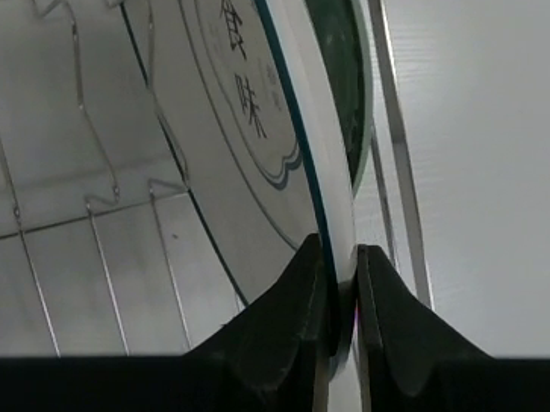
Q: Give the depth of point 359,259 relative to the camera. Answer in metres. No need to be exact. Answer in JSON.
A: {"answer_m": 0.13}
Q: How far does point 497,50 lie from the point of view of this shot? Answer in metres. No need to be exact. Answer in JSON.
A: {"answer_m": 0.35}
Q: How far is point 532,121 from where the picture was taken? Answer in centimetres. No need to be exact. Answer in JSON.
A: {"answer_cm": 37}
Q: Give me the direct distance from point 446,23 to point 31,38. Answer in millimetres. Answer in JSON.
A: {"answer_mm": 226}
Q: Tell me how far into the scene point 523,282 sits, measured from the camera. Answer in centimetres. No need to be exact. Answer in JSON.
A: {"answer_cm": 39}
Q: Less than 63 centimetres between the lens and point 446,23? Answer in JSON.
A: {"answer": true}
